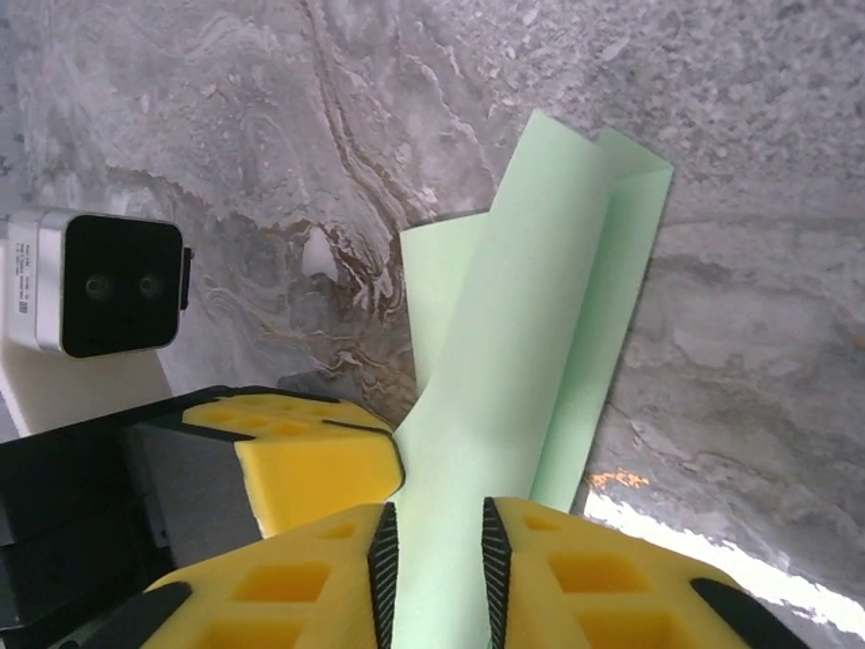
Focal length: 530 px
For pointing at the mint-green paper sheet at (508, 284), the required shift in the wrist image is up.
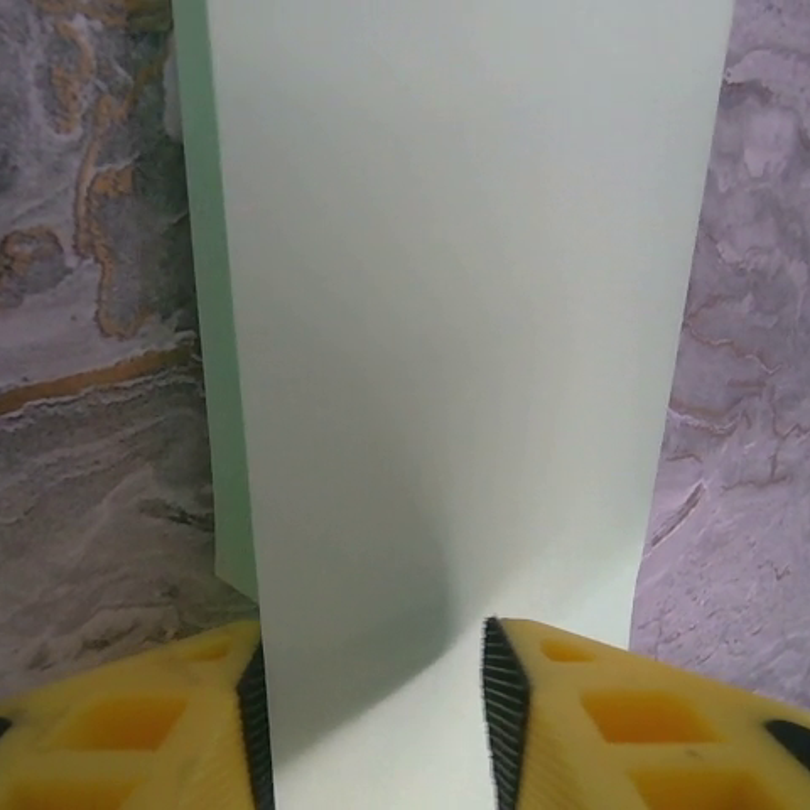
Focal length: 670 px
For pointing at the paper at (463, 181), the required shift in the wrist image is up.
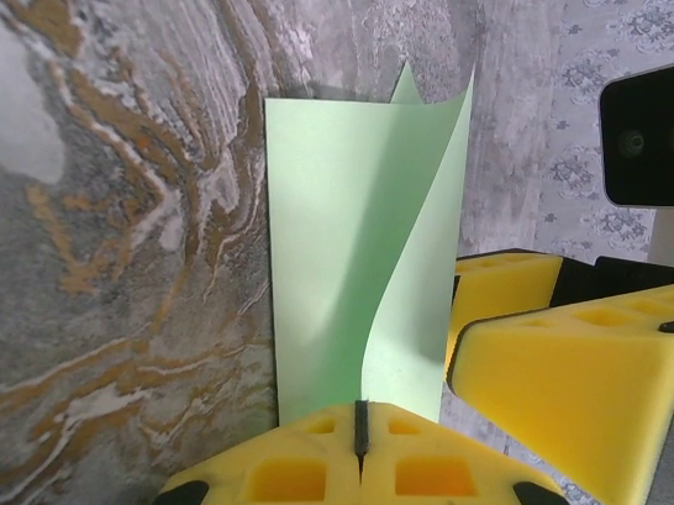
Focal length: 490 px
For pointing at the mint-green paper sheet at (367, 175), the required shift in the wrist image is up.
